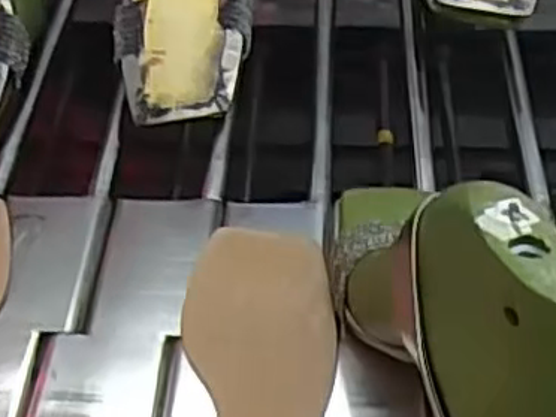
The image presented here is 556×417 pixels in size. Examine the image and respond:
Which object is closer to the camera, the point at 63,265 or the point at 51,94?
the point at 63,265

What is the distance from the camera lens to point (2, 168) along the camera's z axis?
54.0cm

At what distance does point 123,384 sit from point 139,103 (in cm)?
18.9

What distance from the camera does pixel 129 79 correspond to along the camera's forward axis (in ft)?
1.82

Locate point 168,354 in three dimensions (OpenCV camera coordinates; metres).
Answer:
(-0.054, 0.073, 0.447)

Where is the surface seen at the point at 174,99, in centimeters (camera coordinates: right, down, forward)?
(-6.3, -6.6, 55.3)

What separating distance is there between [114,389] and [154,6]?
24.9cm

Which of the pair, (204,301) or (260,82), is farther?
(260,82)

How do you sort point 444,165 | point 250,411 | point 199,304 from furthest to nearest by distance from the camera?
point 444,165 → point 199,304 → point 250,411

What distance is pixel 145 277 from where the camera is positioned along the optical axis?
1.584 feet

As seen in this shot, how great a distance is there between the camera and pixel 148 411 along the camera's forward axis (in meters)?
0.43

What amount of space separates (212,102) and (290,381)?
19.6 centimetres

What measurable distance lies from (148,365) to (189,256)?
0.07 meters

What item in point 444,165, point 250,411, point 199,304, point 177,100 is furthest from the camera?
point 444,165

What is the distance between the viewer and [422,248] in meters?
0.36

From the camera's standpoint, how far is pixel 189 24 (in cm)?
56.3

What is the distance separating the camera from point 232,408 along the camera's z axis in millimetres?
420

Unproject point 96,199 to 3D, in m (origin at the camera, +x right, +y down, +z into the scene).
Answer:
(-0.105, -0.005, 0.524)

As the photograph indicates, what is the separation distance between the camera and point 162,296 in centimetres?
47.2

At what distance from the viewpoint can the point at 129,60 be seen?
559mm

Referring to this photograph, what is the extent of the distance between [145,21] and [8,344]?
0.725ft

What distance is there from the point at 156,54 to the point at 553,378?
0.36 m

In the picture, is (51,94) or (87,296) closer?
(87,296)
